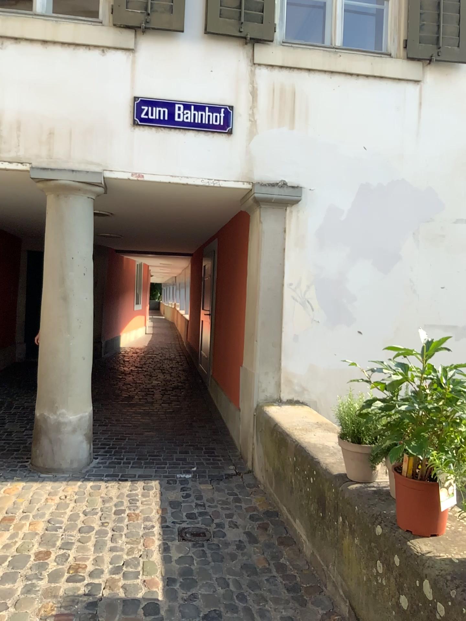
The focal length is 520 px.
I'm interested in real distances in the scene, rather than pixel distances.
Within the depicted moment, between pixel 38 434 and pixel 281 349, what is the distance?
196 centimetres

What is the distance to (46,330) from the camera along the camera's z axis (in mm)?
3863

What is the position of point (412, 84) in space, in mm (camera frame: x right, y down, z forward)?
(1467, -1839, 4262)

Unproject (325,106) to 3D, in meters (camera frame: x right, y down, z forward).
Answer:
(0.73, -1.61, 4.14)

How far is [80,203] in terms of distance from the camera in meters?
3.88

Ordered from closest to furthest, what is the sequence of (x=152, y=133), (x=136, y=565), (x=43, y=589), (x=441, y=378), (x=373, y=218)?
(x=441, y=378), (x=43, y=589), (x=136, y=565), (x=152, y=133), (x=373, y=218)

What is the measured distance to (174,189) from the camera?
4.19 metres

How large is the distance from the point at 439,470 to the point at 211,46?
3.53 m

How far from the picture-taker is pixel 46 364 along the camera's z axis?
12.7 feet

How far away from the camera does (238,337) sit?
481 centimetres

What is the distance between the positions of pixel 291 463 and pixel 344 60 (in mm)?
3124

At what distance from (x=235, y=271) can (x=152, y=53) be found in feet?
6.57

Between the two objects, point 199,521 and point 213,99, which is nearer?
point 199,521

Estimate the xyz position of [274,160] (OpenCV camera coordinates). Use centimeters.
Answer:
(32, -117, 409)

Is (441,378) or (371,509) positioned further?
(371,509)

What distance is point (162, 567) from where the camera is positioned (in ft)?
8.67

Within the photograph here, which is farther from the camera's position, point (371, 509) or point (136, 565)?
point (136, 565)

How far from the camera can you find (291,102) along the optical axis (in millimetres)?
4086

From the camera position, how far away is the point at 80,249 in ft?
12.7

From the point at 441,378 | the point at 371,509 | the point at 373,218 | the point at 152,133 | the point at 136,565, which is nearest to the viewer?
the point at 441,378

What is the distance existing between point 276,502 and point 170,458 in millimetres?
1171

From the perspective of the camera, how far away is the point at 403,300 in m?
4.29

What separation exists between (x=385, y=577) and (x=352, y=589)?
1.17ft
